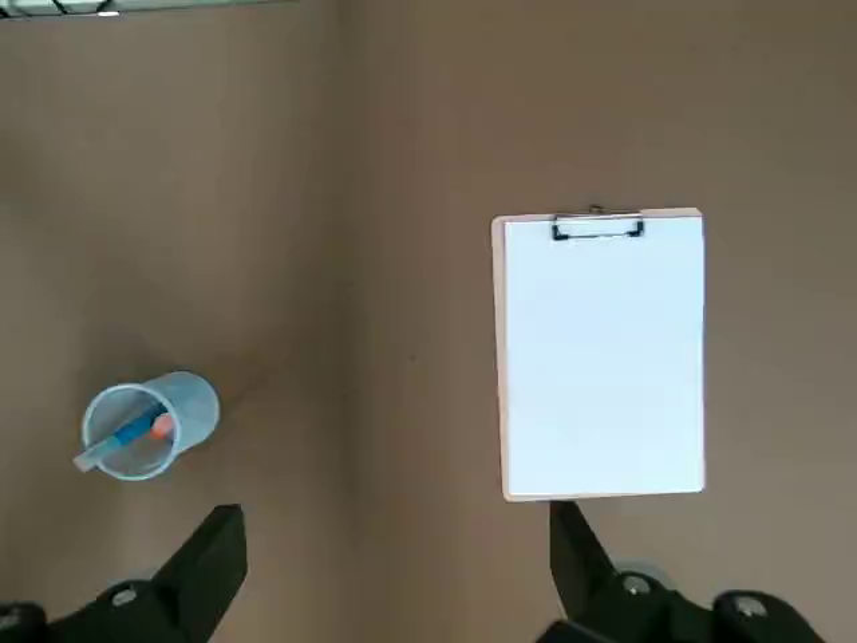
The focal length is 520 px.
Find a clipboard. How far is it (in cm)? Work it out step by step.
Pixel: (599, 288)
Edges: (596, 206), (608, 494)
Span in the image = √((608 − 596)² + (494 − 206)²) = 288 px
True span ≈ 31.6 cm
Distance = focal length × true span ÷ span in the image = 520 × 31.6 ÷ 288 = 57.1 cm
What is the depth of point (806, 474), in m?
0.571
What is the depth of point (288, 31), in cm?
54.8
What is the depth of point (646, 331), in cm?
56.2
